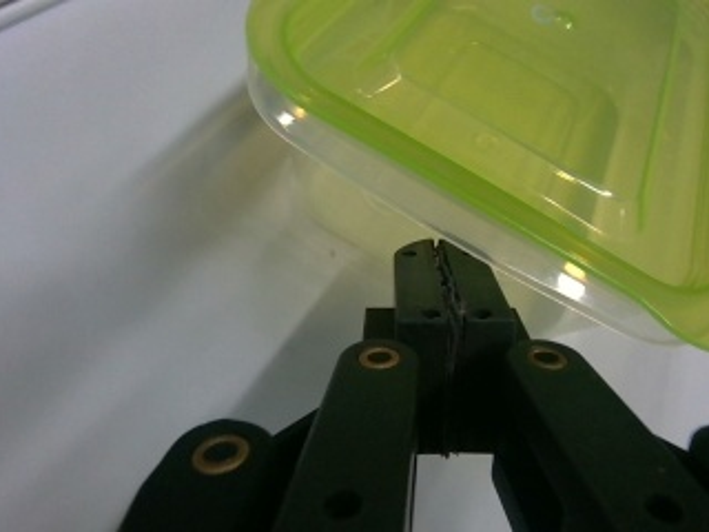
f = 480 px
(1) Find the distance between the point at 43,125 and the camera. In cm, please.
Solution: 12.5
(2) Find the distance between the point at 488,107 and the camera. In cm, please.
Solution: 16.2
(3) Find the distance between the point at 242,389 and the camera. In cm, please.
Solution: 10.4
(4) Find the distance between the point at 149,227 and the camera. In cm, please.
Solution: 11.8
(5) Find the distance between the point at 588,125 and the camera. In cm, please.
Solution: 16.7
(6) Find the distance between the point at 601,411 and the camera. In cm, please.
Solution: 5.7
